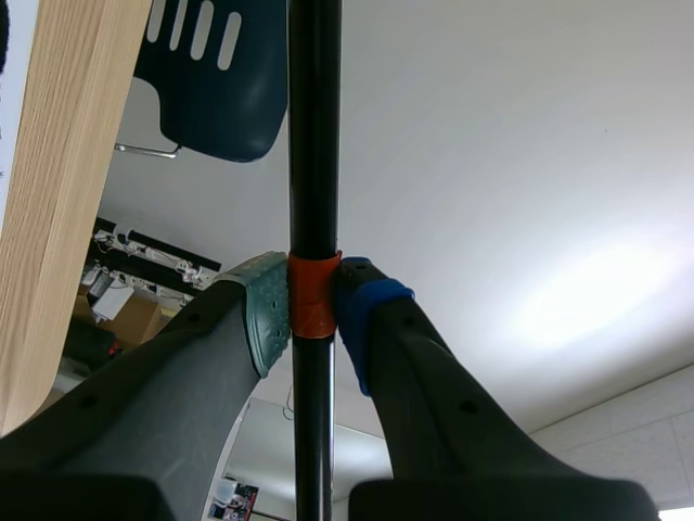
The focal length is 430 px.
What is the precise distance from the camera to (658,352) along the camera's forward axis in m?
1.543

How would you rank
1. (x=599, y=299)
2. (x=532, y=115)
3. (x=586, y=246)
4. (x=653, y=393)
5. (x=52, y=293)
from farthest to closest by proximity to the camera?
(x=653, y=393), (x=599, y=299), (x=586, y=246), (x=532, y=115), (x=52, y=293)

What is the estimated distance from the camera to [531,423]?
221.9 centimetres

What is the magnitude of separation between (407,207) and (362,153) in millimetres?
227

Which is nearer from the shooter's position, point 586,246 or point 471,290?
point 586,246

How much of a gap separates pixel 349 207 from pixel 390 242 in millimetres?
193

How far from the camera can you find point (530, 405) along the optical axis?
2.067 m

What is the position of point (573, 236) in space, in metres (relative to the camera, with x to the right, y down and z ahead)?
(0.650, -0.065, 1.250)

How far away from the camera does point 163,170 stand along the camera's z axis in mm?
1381

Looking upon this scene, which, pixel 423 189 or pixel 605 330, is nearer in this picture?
pixel 423 189

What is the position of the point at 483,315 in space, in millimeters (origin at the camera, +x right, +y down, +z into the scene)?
(495, 219, 1627)

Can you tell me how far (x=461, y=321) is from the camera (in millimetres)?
1690

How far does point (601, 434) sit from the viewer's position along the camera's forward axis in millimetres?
1824

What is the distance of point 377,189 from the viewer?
1.283 metres

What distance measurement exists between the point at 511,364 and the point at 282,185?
125.3 centimetres

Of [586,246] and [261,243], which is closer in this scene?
[586,246]

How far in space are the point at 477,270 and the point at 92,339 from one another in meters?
1.614

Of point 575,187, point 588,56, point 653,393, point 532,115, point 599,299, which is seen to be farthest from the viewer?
point 653,393

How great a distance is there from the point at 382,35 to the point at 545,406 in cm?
185.1

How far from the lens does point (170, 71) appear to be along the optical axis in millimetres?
820

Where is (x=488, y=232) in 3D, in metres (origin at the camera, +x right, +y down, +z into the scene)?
(0.417, -0.079, 1.315)

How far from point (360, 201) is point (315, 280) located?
122.9cm

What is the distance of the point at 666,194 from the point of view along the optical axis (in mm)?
1086
